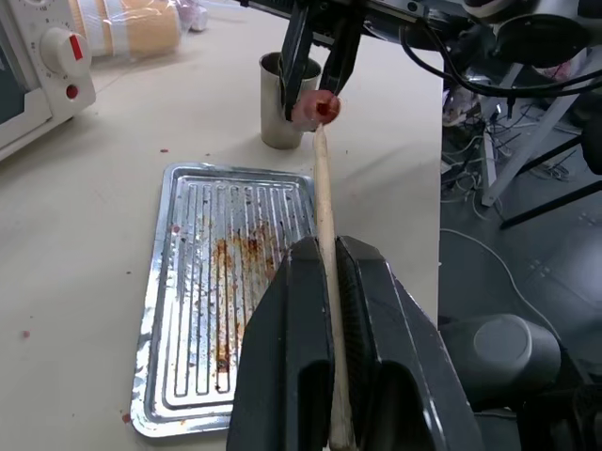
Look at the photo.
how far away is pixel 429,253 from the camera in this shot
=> 12.9 inches.
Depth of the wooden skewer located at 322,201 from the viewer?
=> 4.4 inches.
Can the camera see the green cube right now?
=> Nope.
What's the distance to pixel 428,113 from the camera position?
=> 20.0 inches.
